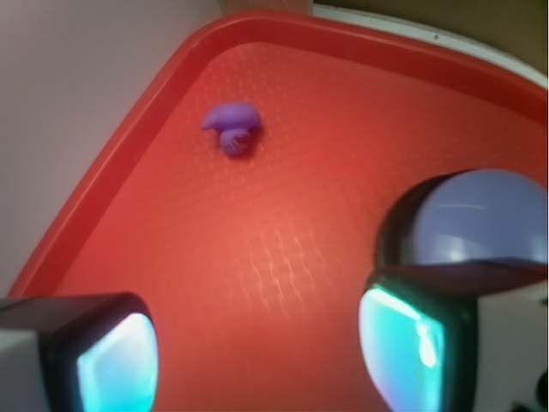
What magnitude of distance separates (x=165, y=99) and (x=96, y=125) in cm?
4.9

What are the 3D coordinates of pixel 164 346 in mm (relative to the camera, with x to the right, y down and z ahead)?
(-51, 71, 145)

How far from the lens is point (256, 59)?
20.4 centimetres

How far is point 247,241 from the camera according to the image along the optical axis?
6.21 inches

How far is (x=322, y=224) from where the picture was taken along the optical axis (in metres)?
0.154

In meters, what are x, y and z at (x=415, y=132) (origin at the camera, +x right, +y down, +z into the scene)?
(0.092, -0.046, 0.165)

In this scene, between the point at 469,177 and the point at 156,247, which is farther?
the point at 156,247

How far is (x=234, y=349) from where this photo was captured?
14.0cm

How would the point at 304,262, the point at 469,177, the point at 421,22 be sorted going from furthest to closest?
1. the point at 421,22
2. the point at 304,262
3. the point at 469,177

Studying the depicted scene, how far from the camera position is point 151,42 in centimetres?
18.6

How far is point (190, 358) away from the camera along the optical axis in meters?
0.141

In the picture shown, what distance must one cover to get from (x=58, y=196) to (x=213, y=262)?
0.108 m

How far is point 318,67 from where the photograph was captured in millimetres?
193

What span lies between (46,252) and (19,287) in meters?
0.027

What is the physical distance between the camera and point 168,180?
0.588 feet

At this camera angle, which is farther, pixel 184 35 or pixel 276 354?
pixel 184 35

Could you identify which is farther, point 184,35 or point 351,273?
point 184,35

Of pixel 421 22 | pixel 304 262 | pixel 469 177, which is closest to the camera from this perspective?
pixel 469 177

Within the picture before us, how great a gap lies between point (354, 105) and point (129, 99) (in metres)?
0.149

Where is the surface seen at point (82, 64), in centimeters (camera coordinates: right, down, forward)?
(-10.5, -8.5, 15.7)

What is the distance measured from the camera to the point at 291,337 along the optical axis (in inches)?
5.42

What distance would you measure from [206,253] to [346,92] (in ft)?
0.443

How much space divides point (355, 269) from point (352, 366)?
46 mm
